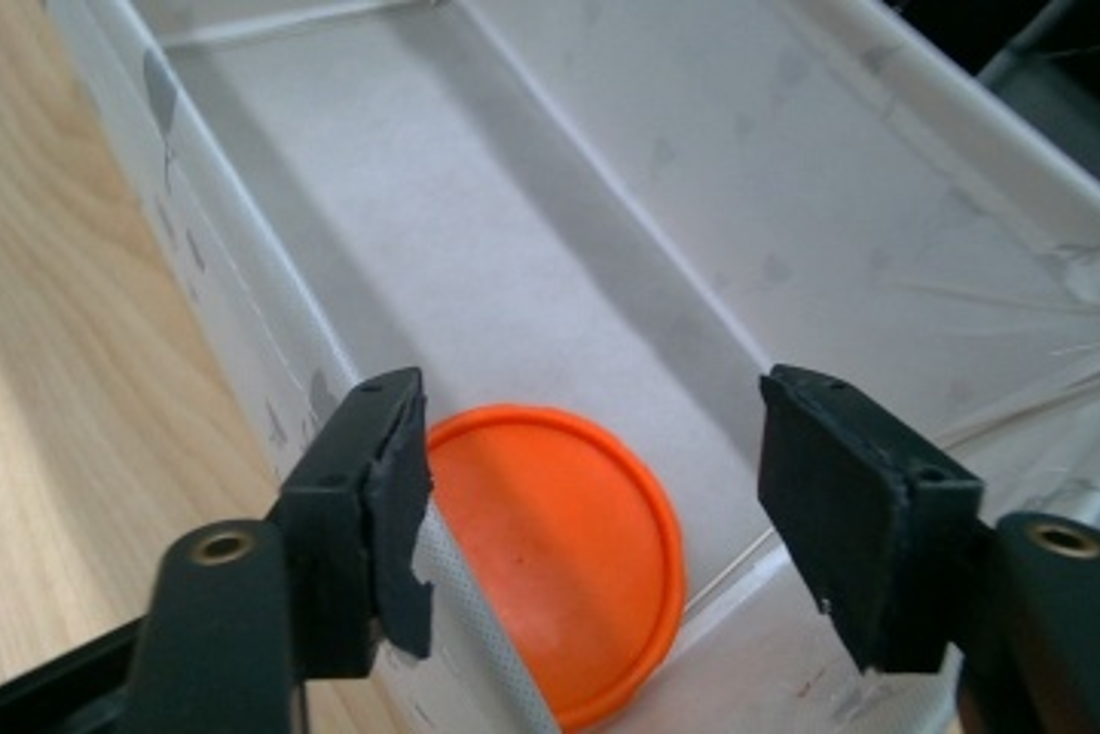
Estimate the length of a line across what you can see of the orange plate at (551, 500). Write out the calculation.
True size ≈ 13.8 cm
Edge pixels: (496, 409), (649, 673)
Size in the image = sqrt((649 - 496)^2 + (673 - 409)^2) = 305 px
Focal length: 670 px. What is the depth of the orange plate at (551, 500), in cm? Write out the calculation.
Depth = focal length * true size / size in the image = 670 * 13.8 / 305 = 30.3 cm
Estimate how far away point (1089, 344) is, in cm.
26.1
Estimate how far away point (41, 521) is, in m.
0.279
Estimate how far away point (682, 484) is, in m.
0.355
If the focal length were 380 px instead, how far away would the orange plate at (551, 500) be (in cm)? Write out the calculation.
Depth = focal length * true size / size in the image = 380 * 13.8 / 305 = 17.2 cm
